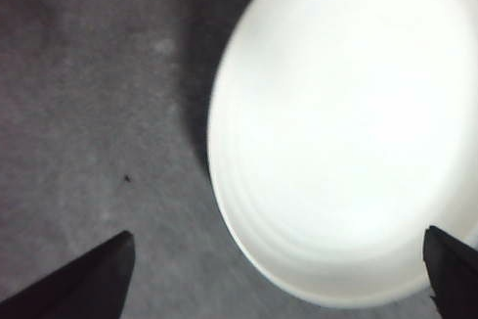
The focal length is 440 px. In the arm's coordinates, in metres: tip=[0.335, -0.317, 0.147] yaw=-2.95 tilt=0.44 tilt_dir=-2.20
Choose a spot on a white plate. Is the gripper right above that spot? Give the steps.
White plate: pixel (371, 105)
Spot straight below the gripper: (217, 183)
Gap right in the image ≈ 0.092 m
Gap up in the image ≈ 0.037 m
Image right, in the arm's axes = (cos(yaw), sin(yaw)) = (cos(-2.95), sin(-2.95)) = (-0.982, -0.190)
Image up, in the arm's axes = (-sin(yaw), cos(yaw)) = (0.190, -0.982)
Move = gap right × image right + gap up × image up = 0.092 × (-0.982, -0.190) + 0.037 × (0.190, -0.982) = (-0.083, -0.054) m
Target = tip + move = (0.335, -0.317) + (-0.083, -0.054) = (0.252, -0.371) m
Distance to move = √((-0.083)² + (-0.054)²) = 0.099 m
Lined up (within 0.02 m)? 0.099 ≥ 0.02, so no
